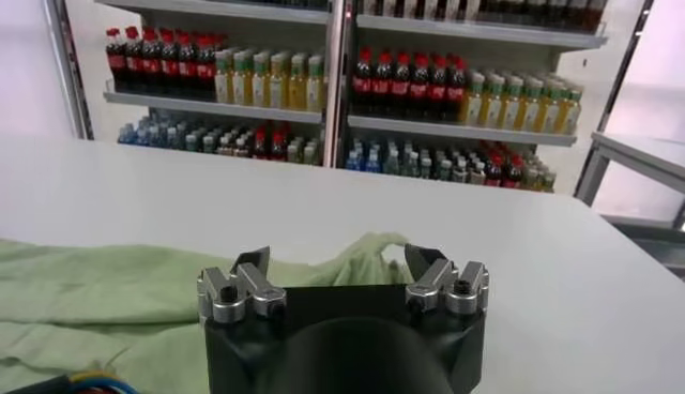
How far is the point at (288, 209) to the point at (208, 122)? Report lengths in millimeters. Just the number.
Answer: 1346
what depth is the point at (149, 25) at
Report lengths in millimeters. Just the number.
Answer: 1556
Estimate the distance between the camera and the point at (208, 122). Report lengths in millimeters. Just the number.
Answer: 1629
I'm trying to figure out how much farther back the point at (576, 33) is than the point at (116, 304). Any idea? Report lengths in millimeters. Just the number.
Answer: 905
what is distance of the point at (288, 209) to the camera
Report lengths in millimeters. Just the number.
Answer: 465
Can you see whether the point at (366, 74) or the point at (574, 271) is farther from the camera?
Answer: point at (366, 74)
